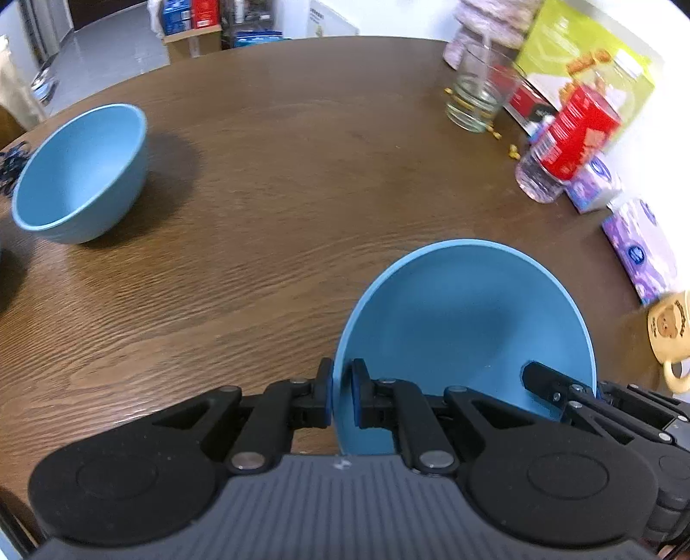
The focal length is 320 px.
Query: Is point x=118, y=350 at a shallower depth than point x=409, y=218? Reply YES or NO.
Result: YES.
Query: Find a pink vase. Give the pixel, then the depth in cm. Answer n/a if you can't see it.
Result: n/a
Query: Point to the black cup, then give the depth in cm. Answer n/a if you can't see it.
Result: n/a
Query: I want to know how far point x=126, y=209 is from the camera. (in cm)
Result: I'd estimate 22.2 cm.
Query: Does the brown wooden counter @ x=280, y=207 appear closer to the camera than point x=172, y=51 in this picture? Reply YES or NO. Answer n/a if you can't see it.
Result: YES.
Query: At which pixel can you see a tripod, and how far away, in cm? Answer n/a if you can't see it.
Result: n/a
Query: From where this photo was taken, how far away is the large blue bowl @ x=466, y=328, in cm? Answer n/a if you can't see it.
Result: 18.5 cm or so.
